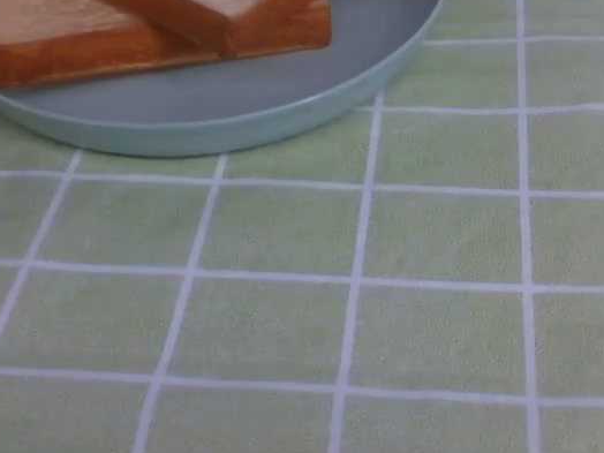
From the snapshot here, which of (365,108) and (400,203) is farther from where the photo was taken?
(365,108)

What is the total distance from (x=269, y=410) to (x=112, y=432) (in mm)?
39

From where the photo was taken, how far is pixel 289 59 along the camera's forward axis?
1.214 feet

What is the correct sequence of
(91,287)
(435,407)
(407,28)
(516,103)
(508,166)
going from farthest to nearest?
(407,28), (516,103), (508,166), (91,287), (435,407)

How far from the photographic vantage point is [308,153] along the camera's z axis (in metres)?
0.336

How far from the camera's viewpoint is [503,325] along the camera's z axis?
0.277 m

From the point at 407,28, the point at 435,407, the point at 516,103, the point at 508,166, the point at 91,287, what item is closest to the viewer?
the point at 435,407

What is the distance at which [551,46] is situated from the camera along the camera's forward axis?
1.205ft

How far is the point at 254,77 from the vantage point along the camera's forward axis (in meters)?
0.363

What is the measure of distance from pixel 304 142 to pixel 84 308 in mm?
92

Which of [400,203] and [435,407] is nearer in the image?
[435,407]

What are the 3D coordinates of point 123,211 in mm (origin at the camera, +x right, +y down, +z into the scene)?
(-55, -5, 322)

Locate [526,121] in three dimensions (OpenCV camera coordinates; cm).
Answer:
(7.3, -3.4, 33.9)

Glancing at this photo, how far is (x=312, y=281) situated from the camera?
0.295m

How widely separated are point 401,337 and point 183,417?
0.061 meters

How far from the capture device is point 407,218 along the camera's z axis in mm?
310

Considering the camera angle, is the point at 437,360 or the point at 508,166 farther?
the point at 508,166

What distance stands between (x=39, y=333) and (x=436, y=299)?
0.109 m

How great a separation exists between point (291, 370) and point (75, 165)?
11.3 centimetres

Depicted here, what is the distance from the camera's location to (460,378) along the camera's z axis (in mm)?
266

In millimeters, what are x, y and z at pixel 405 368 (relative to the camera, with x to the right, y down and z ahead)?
(27, 37, 270)

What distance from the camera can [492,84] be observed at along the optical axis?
355 mm

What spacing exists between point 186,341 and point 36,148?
0.339 ft
